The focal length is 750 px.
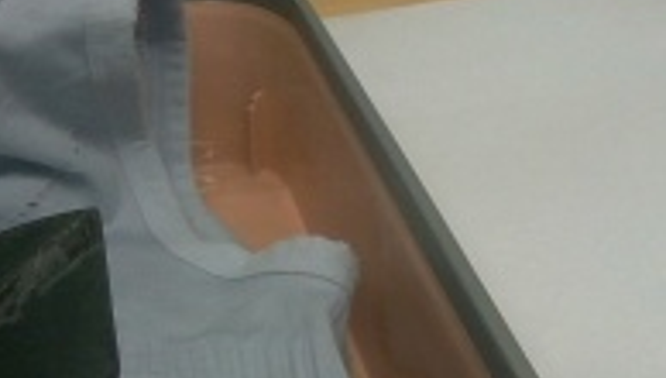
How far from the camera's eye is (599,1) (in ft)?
1.498

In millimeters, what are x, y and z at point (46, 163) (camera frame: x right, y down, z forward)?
(-92, -8, 253)

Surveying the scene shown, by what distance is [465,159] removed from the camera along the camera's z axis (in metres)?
0.340

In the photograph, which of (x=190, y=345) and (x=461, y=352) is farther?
(x=190, y=345)

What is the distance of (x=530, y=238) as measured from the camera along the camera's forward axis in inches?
11.89

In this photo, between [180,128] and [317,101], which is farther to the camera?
[180,128]

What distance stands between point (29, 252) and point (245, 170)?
25.5 cm

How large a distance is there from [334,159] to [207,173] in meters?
0.090

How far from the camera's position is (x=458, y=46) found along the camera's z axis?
1.363 ft

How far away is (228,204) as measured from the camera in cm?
31.5

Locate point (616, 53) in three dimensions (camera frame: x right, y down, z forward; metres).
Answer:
(0.161, -0.077, 0.410)

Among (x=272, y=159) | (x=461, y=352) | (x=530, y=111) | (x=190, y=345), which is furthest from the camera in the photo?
(x=530, y=111)

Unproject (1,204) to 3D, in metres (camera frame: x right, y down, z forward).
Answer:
(-0.106, 0.005, 0.253)

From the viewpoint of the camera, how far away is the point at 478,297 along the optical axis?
16.7 centimetres

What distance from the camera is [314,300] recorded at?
0.671 ft

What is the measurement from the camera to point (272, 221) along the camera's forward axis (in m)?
0.309

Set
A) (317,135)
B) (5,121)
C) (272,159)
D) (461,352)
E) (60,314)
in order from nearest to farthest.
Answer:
(60,314)
(461,352)
(5,121)
(317,135)
(272,159)

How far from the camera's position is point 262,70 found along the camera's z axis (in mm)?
297

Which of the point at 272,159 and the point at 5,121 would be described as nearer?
the point at 5,121

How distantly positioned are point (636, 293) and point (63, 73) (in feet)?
0.712

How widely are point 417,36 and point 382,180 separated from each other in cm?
22.9

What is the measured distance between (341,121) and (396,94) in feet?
0.466

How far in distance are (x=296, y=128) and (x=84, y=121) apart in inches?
3.11
